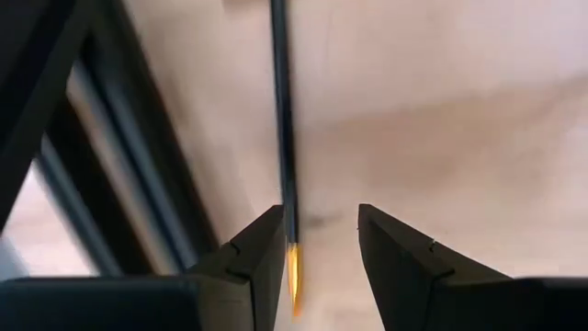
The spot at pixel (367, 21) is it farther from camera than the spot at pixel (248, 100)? nope
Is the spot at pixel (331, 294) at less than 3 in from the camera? nope
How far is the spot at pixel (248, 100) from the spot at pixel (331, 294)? 4 in
